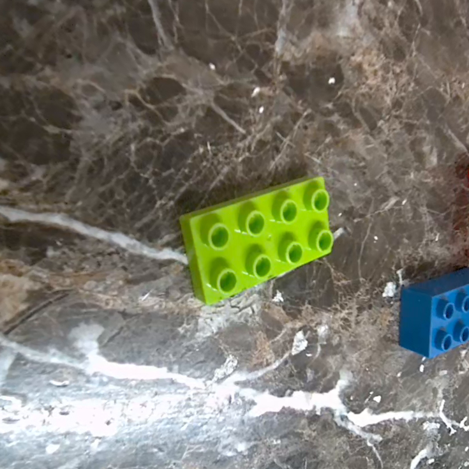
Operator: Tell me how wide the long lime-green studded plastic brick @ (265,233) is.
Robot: about 31 millimetres
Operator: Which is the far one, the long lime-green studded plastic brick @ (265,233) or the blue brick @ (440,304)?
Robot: the blue brick
